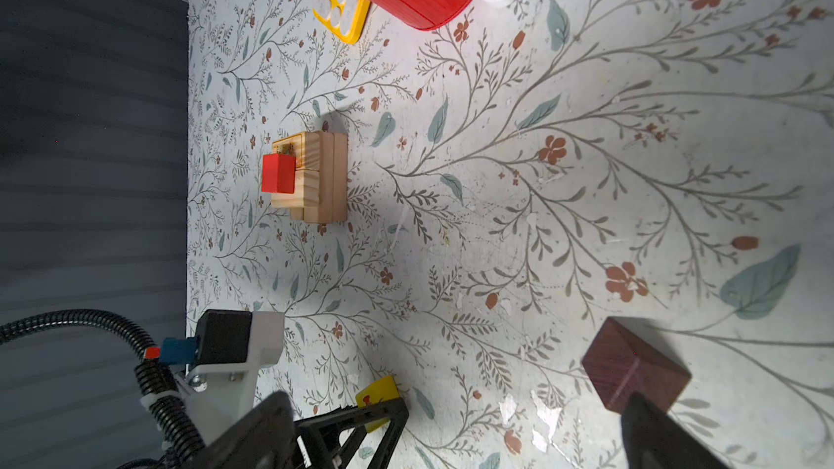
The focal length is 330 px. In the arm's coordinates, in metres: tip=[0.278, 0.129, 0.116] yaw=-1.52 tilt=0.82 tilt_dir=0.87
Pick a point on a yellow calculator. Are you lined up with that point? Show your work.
Yellow calculator: at (341, 8)
Going straight down, the gripper lands at: (577, 329)
Offset right in the picture ≈ -0.199 m
Offset up in the picture ≈ 0.240 m
Picture right, in the arm's axes = (cos(yaw), sin(yaw)) = (cos(-1.52), sin(-1.52)) = (0.051, -0.999)
Picture up, in the arm's axes = (-sin(yaw), cos(yaw)) = (0.999, 0.051)
Move = offset right · picture right + offset up · picture up = -0.199 · (0.051, -0.999) + 0.240 · (0.999, 0.051) = (0.230, 0.211) m
Target = tip + move = (0.278, 0.129) + (0.230, 0.211) = (0.508, 0.340) m
Distance to move = √(0.230² + 0.211²) = 0.312 m
Lined up (within 0.02 m)? 0.312 ≥ 0.02, so no
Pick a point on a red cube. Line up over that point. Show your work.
Red cube: at (278, 162)
Going straight down, the gripper lands at: (577, 329)
Offset right in the picture ≈ -0.219 m
Offset up in the picture ≈ 0.104 m
Picture right, in the arm's axes = (cos(yaw), sin(yaw)) = (cos(-1.52), sin(-1.52)) = (0.051, -0.999)
Picture up, in the arm's axes = (-sin(yaw), cos(yaw)) = (0.999, 0.051)
Move = offset right · picture right + offset up · picture up = -0.219 · (0.051, -0.999) + 0.104 · (0.999, 0.051) = (0.093, 0.224) m
Target = tip + move = (0.278, 0.129) + (0.093, 0.224) = (0.371, 0.353) m
Distance to move = √(0.093² + 0.224²) = 0.243 m
Lined up before the move (within 0.02 m)? 0.243 ≥ 0.02, so no
